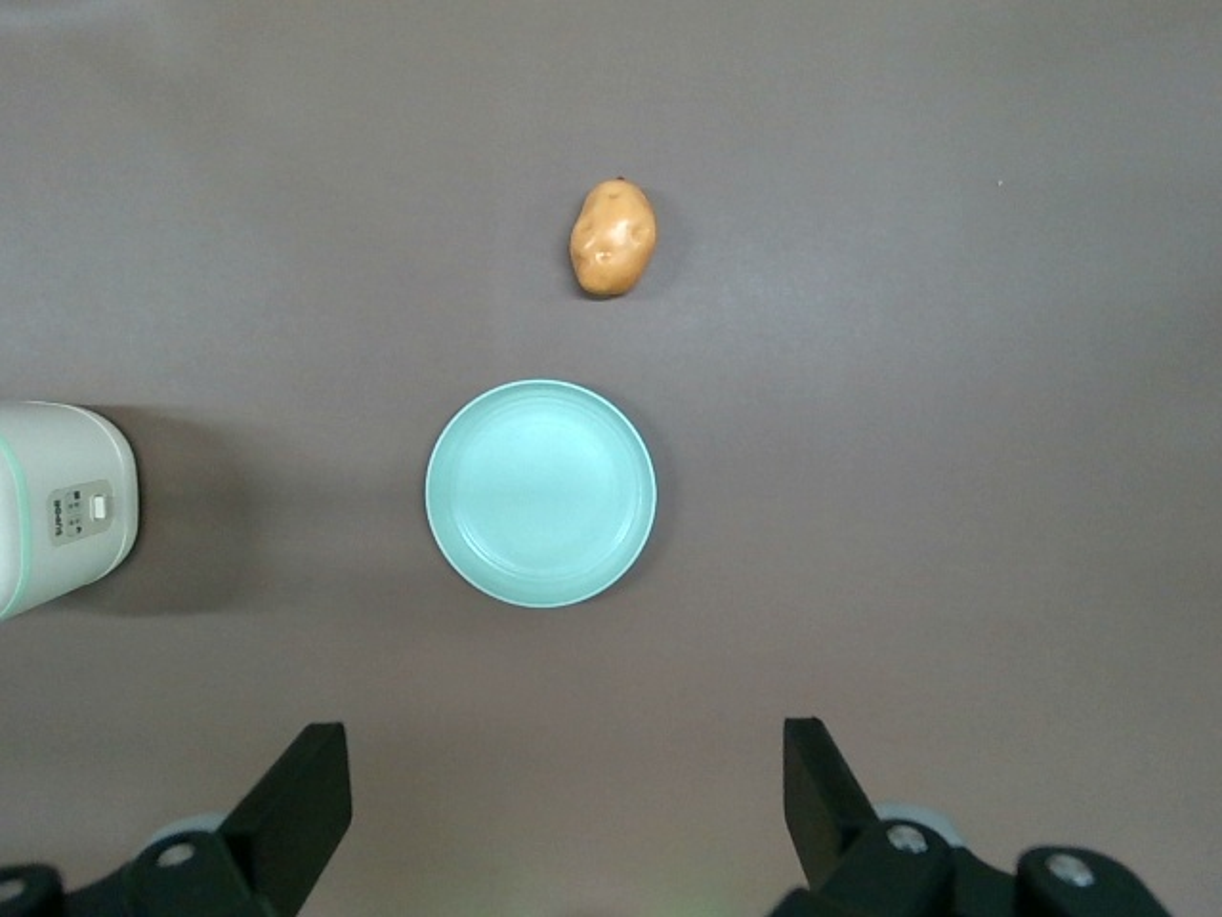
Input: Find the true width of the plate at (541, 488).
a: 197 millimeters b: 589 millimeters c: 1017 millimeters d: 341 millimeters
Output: a: 197 millimeters
